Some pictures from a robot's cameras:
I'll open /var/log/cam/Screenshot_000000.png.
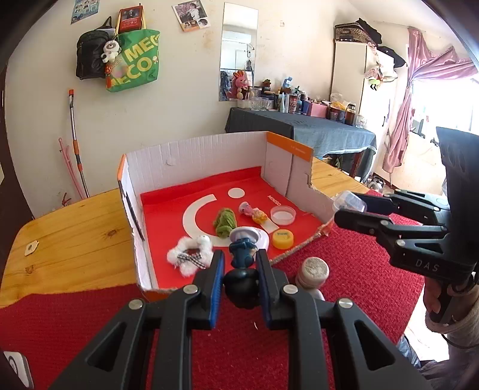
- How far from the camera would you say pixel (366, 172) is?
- 1480 mm
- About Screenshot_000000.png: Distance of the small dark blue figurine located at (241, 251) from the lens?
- 115 mm
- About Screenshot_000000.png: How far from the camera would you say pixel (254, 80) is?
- 1193 mm
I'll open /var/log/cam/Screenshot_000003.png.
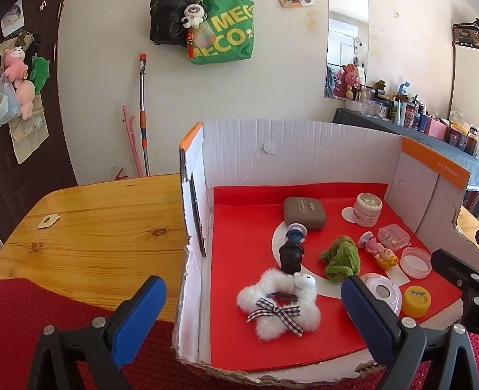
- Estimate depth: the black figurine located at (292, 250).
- 170 mm
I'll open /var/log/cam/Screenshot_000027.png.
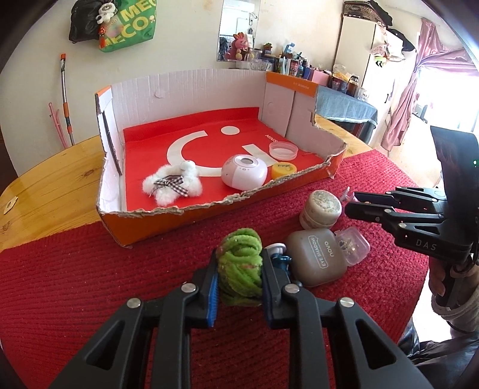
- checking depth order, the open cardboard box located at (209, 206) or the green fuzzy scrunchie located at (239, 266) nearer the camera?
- the green fuzzy scrunchie
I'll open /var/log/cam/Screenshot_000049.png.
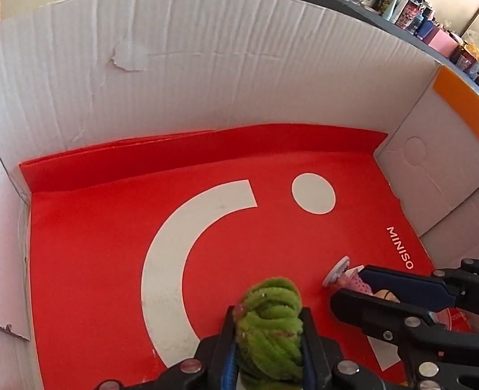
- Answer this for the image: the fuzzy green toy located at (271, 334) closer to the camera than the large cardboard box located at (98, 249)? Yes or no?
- yes
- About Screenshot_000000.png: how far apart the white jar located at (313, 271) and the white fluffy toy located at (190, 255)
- 142 mm
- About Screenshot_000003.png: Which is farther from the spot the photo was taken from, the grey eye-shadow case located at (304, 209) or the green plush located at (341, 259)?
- the grey eye-shadow case
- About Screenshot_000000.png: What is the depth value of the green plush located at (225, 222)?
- 249 mm
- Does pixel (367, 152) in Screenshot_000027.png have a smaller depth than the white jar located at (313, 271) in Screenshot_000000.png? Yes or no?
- no
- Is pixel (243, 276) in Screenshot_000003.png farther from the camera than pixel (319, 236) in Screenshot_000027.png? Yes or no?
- yes
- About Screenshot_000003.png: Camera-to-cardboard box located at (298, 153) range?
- 247 mm
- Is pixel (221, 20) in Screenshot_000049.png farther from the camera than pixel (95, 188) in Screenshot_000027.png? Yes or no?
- no
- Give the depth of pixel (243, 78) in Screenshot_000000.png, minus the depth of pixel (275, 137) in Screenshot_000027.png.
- 818 mm
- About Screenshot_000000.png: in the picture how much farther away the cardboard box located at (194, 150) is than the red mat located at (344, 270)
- 93 mm
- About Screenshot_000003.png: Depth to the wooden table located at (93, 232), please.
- 238 mm
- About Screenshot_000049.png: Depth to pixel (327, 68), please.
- 143 mm
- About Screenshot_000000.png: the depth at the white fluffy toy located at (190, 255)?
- 207 mm
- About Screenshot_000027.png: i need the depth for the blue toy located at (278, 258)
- 121 mm
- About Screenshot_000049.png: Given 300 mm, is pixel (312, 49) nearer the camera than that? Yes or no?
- yes
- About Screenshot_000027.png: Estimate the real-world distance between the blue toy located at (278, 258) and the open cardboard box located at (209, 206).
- 61 mm
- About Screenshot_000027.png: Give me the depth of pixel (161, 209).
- 113 mm
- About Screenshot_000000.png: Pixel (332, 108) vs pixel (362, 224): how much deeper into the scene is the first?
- 1160 mm
